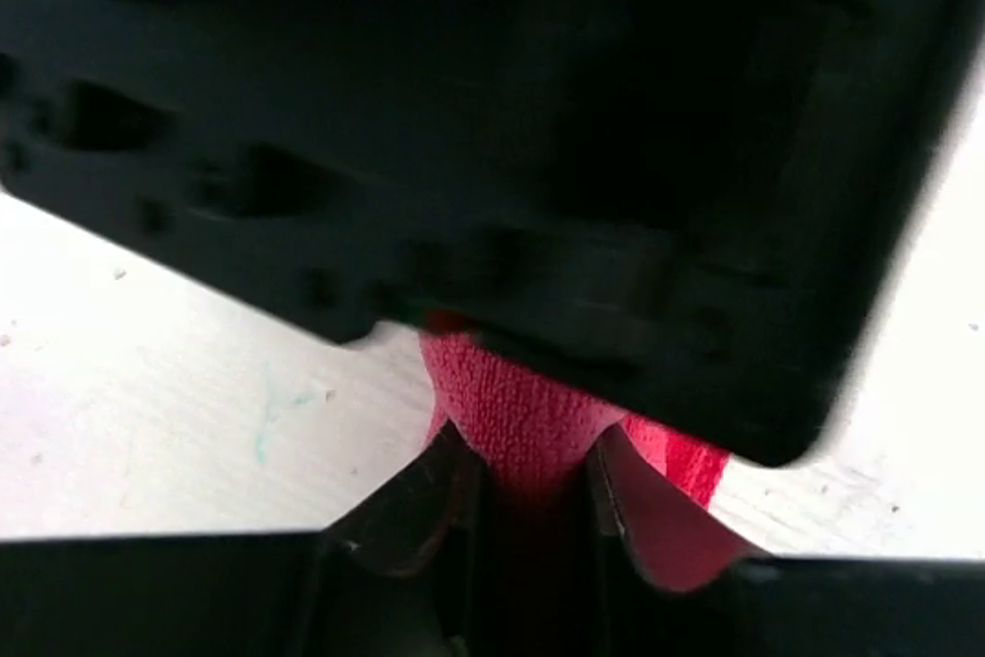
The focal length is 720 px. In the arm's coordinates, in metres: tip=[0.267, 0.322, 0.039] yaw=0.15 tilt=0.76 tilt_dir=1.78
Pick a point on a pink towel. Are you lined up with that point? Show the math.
Pink towel: at (531, 425)
Going straight down, the gripper lands at: (537, 414)
Error right in the image ≈ 0.002 m
Error up in the image ≈ 0.009 m
Image right, in the arm's axes = (cos(yaw), sin(yaw)) = (cos(0.15), sin(0.15)) = (0.989, 0.149)
Image up, in the arm's axes = (-sin(yaw), cos(yaw)) = (-0.149, 0.989)
Move = error right · image right + error up · image up = 0.002 · (0.989, 0.149) + 0.009 · (-0.149, 0.989) = (0.001, 0.009) m
New position = tip + move = (0.267, 0.322) + (0.001, 0.009) = (0.268, 0.331) m
Length of the move = √(0.001² + 0.009²) = 0.009 m
Lined up (within 0.02 m)? 0.009 < 0.02, so yes
